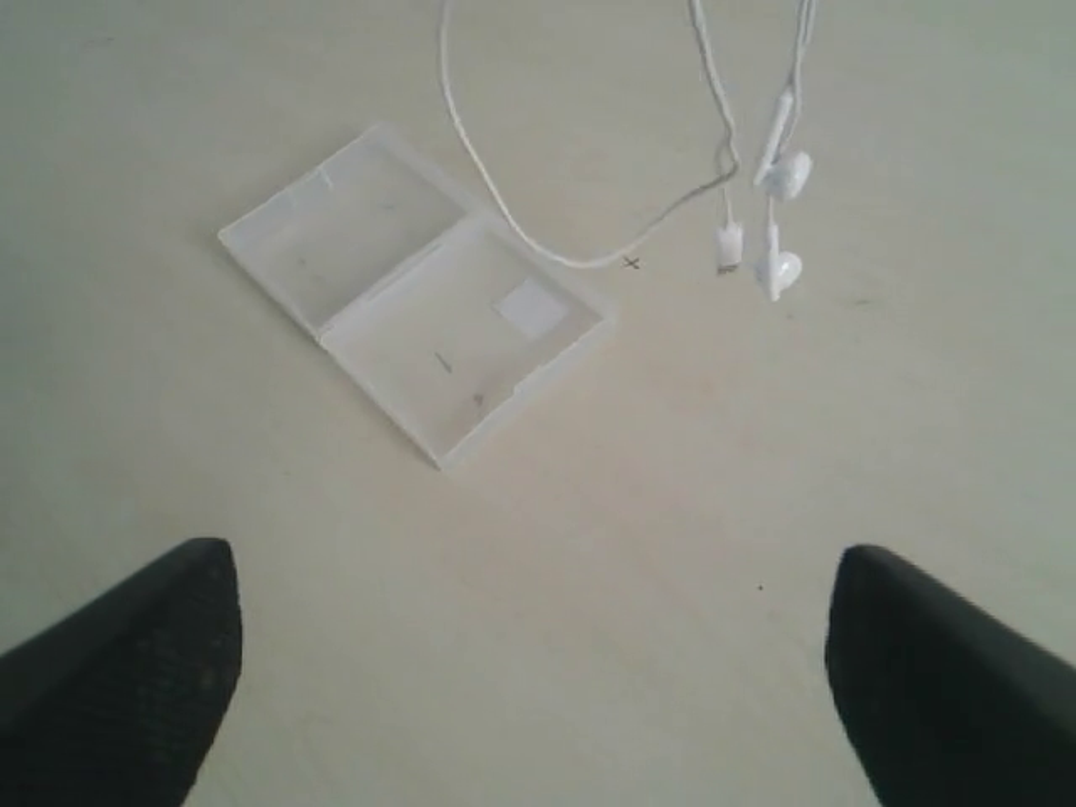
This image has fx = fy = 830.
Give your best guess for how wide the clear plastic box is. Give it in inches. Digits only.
4.4
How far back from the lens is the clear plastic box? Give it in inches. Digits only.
16.5
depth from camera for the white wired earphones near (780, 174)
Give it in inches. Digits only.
16.9
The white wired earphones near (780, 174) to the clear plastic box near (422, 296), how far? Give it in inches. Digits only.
7.7
